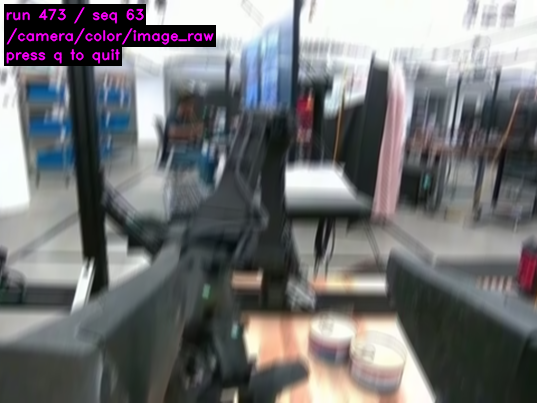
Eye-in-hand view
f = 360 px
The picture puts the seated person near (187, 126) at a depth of 402 centimeters.
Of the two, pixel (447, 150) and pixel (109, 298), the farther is pixel (447, 150).
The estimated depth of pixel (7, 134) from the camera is 363 centimeters.
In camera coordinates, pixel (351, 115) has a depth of 359 centimeters.
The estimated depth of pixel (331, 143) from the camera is 399 centimeters.
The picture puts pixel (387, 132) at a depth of 364 centimeters.
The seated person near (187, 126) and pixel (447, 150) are 323 centimeters apart.
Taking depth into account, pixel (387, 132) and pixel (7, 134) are 390 centimeters apart.
